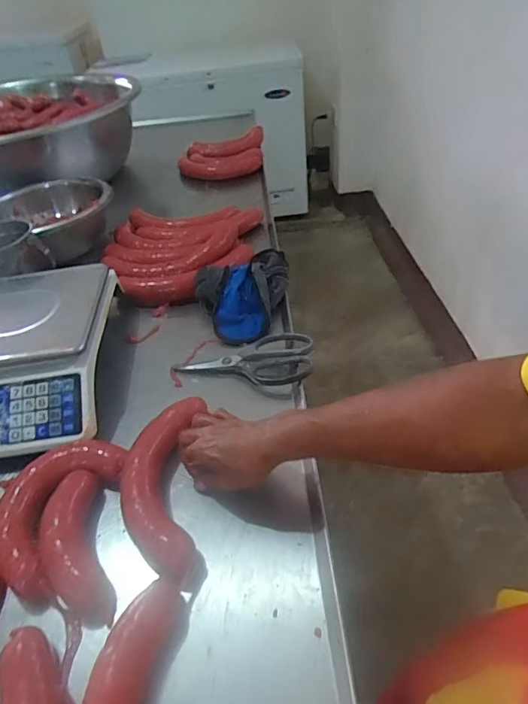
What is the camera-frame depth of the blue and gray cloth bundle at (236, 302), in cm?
75.2
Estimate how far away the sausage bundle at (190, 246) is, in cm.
90.0
